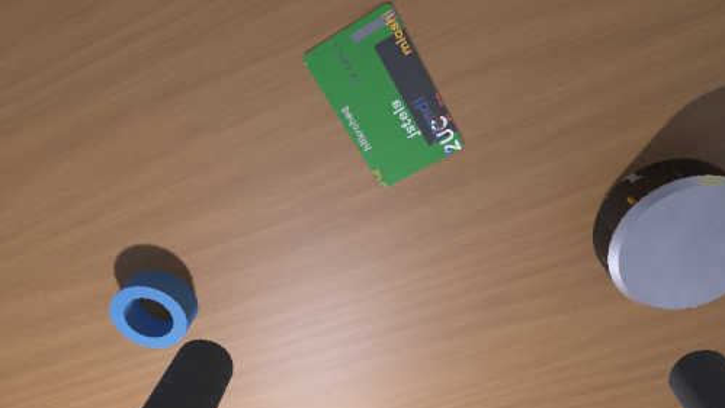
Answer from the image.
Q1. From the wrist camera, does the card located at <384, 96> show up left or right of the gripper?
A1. Left.

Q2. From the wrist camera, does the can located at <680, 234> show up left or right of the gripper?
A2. Right.

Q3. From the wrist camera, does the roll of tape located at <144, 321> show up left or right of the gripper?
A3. Left.

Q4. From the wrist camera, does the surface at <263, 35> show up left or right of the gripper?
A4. Left.

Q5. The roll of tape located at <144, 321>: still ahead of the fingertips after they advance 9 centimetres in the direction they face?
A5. Yes.

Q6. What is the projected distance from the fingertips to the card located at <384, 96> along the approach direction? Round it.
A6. 7 inches.

